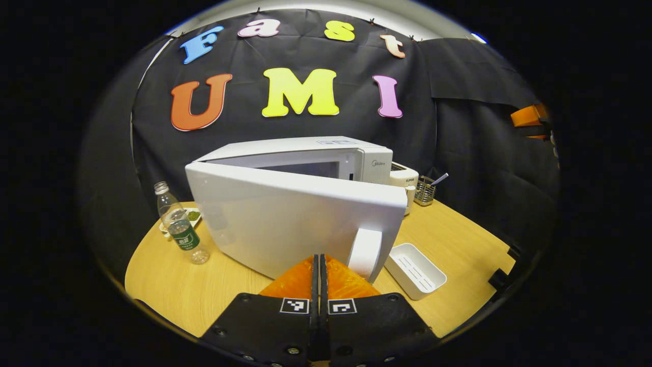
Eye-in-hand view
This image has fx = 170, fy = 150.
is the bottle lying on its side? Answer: no, it's upright
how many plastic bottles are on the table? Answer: just one
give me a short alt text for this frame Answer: Fisheye view of a gripper facing a white microwave with its door ajar on a wooden table, with colorful letters on a black curtain behind.
Please tell me the depth of the white tray @ x=415, y=270 as seen from the camera. In inches, please. Answer: It's roughly 10.1 in from the lens.
How far into the scene is the microwave oven @ x=326, y=160, counting from the camera? In inches, please. Answer: 12.1 in, roughly.
